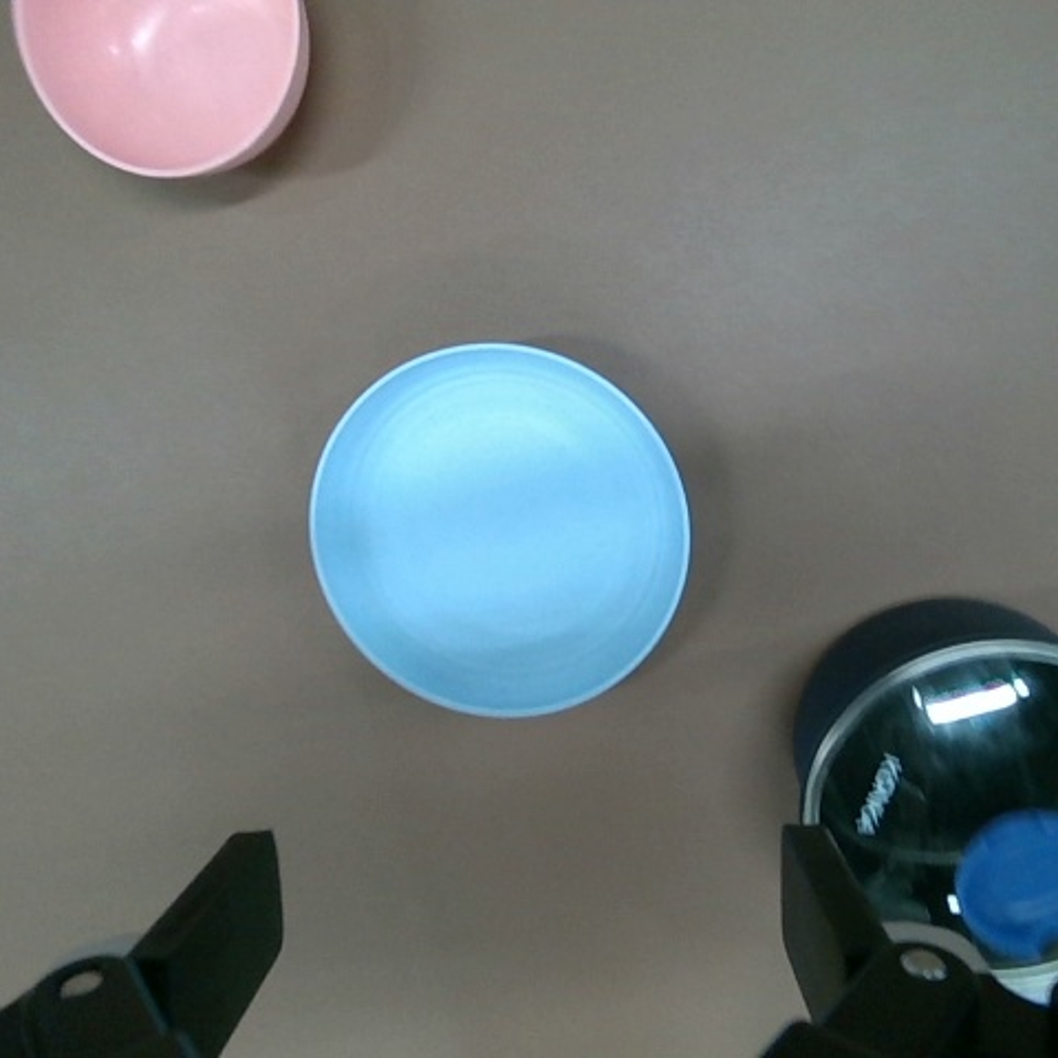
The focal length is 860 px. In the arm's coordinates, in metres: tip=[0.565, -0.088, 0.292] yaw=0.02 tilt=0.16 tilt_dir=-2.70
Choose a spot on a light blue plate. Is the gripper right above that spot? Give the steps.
Light blue plate: at (501, 519)
Where the gripper would land: (644, 545)
Offset right in the image ≈ -0.077 m
Offset up in the image ≈ 0.013 m
Image right, in the arm's axes = (cos(yaw), sin(yaw)) = (cos(0.02), sin(0.02)) = (1.000, 0.020)
Image up, in the arm's axes = (-sin(yaw), cos(yaw)) = (-0.020, 1.000)
Move = offset right · image right + offset up · image up = -0.077 · (1.000, 0.020) + 0.013 · (-0.020, 1.000) = (-0.077, 0.011) m
Target = tip + move = (0.565, -0.088) + (-0.077, 0.011) = (0.488, -0.077) m
Length of the move = √((-0.077)² + 0.011²) = 0.078 m
Lined up (within 0.02 m)? 0.078 ≥ 0.02, so no
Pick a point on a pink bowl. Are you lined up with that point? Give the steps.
Pink bowl: at (168, 87)
Where the gripper would land: (644, 545)
Offset right in the image ≈ -0.239 m
Offset up in the image ≈ 0.237 m
Image right, in the arm's axes = (cos(yaw), sin(yaw)) = (cos(0.02), sin(0.02)) = (1.000, 0.020)
Image up, in the arm's axes = (-sin(yaw), cos(yaw)) = (-0.020, 1.000)
Move = offset right · image right + offset up · image up = -0.239 · (1.000, 0.020) + 0.237 · (-0.020, 1.000) = (-0.244, 0.232) m
Target = tip + move = (0.565, -0.088) + (-0.244, 0.232) = (0.321, 0.144) m
Length of the move = √((-0.244)² + 0.232²) = 0.337 m
Lined up (within 0.02 m)? 0.337 ≥ 0.02, so no
